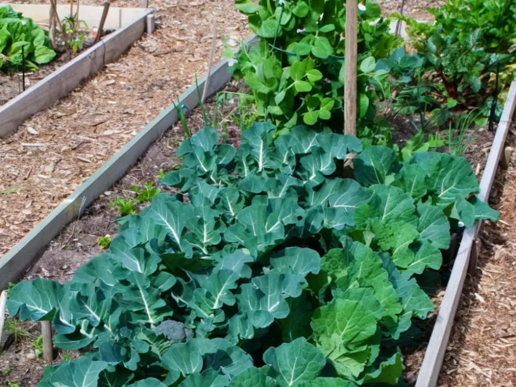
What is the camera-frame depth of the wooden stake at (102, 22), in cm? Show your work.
Edge pixels: (108, 1), (97, 42)
Physical size across the view ≈ 35.1 cm
Apparent size = √((108 - 97)² + (42 - 1)²) = 42 px
Focal length ≈ 720 px
Depth = focal length × physical size / apparent size = 720 × 35.1 / 42 = 601.7 cm
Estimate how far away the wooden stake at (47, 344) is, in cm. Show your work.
Edge pixels: (46, 320), (48, 363)
Physical size across the view ≈ 17.3 cm
Apparent size = √((48 - 46)² + (363 - 320)²) = 43 px
Depth = focal length × physical size / apparent size = 720 × 17.3 / 43 = 289.7 cm
